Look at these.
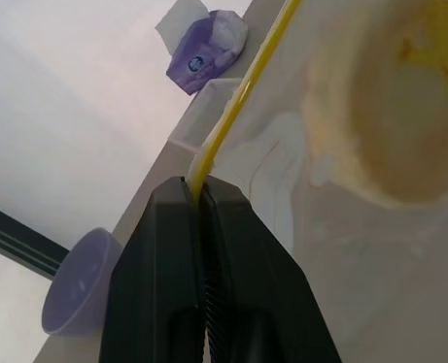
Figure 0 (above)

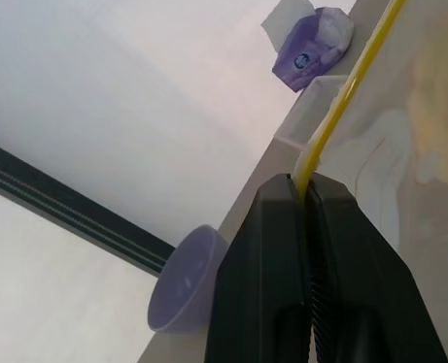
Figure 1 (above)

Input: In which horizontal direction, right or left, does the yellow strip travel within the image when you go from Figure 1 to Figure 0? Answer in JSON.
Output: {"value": "left"}
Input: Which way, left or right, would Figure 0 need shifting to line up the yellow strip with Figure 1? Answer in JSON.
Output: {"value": "right"}
